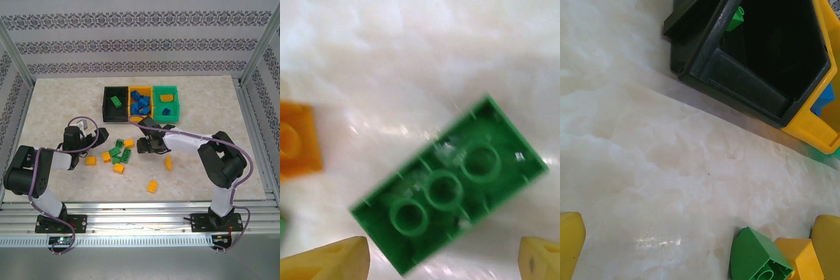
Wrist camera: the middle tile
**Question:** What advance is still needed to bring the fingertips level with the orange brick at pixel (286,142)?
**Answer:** 0.8 in

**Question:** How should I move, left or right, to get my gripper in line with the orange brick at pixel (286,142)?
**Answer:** left

